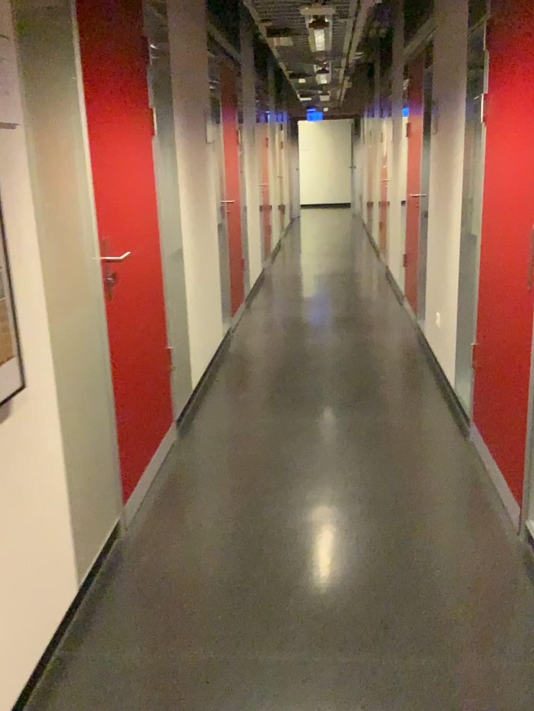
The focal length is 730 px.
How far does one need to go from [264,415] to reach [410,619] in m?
1.93

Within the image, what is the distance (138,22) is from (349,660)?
251cm

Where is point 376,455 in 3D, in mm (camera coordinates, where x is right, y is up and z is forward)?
(521, -477, 3463)

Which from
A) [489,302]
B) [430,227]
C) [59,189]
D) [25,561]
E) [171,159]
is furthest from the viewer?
[430,227]

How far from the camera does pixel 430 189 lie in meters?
4.75

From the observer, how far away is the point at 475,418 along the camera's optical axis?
11.3ft

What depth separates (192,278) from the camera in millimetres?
4243

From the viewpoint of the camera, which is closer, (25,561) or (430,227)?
(25,561)

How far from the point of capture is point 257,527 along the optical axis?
285 centimetres

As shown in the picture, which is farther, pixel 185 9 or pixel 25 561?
pixel 185 9

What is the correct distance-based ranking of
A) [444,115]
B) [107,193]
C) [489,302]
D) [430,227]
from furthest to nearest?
[430,227]
[444,115]
[489,302]
[107,193]

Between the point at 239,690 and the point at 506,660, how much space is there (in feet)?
2.46

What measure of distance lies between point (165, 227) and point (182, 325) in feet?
1.83

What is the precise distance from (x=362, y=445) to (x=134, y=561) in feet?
4.52

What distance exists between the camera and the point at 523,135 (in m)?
2.68

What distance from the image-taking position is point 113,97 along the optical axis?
9.11 ft

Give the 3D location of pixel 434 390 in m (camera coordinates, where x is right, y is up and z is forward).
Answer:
(0.99, -0.21, 4.30)

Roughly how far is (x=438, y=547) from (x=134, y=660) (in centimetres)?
115

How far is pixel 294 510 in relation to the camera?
2972mm

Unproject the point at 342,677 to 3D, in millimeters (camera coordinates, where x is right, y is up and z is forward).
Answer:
(208, -886, 2011)

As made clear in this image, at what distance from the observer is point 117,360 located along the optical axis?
9.20ft

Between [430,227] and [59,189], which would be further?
[430,227]

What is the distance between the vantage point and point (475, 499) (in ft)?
9.80
